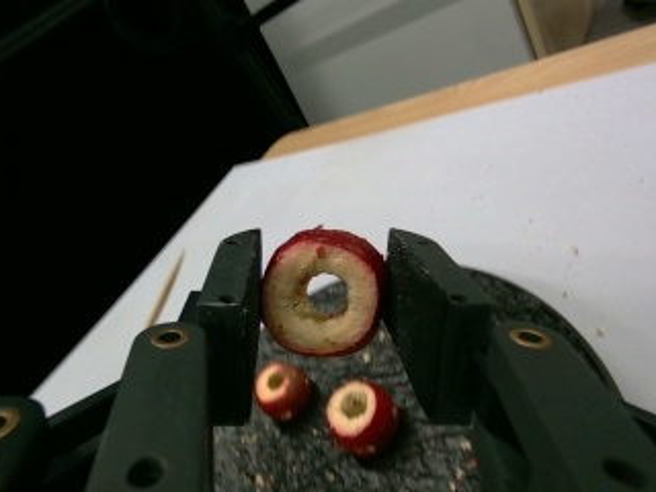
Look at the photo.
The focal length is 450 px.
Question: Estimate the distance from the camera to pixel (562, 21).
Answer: The picture puts pixel (562, 21) at a depth of 145.7 cm.

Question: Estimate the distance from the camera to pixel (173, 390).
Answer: The picture puts pixel (173, 390) at a depth of 5.7 cm.

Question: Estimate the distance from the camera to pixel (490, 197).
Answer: The picture puts pixel (490, 197) at a depth of 28.8 cm.

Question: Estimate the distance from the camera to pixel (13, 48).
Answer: The picture puts pixel (13, 48) at a depth of 99.8 cm.

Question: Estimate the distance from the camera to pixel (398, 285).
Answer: The picture puts pixel (398, 285) at a depth of 9.8 cm.

